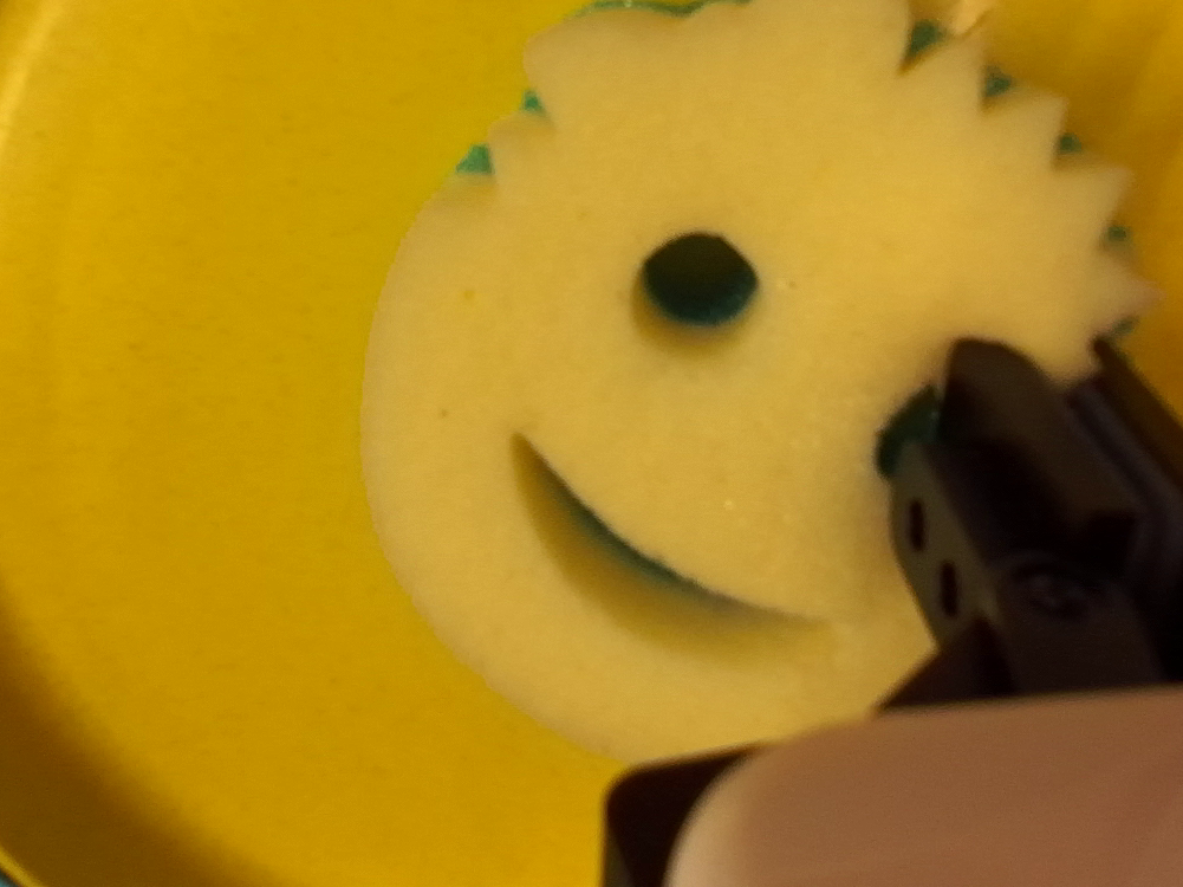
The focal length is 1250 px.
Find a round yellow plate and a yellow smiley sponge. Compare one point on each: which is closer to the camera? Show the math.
Round yellow plate: pixel (143, 72), depth ≈ 17.6 cm
Yellow smiley sponge: pixel (773, 201), depth ≈ 14.8 cm
Compare the depths: 14.8 < 17.6
Closer: yellow smiley sponge
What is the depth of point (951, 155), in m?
0.14
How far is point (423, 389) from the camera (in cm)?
16.2
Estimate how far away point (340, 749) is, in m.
0.23
